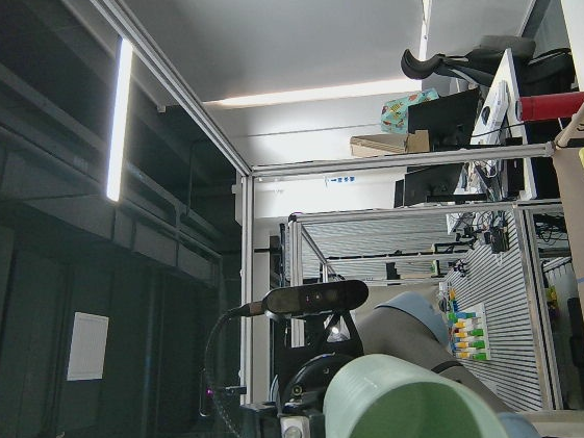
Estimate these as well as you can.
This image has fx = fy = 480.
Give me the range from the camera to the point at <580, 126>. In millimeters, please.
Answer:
854 mm
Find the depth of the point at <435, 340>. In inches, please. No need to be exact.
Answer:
19 in
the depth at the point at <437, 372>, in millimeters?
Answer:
424 mm
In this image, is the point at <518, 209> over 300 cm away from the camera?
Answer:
no
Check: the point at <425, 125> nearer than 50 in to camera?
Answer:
no
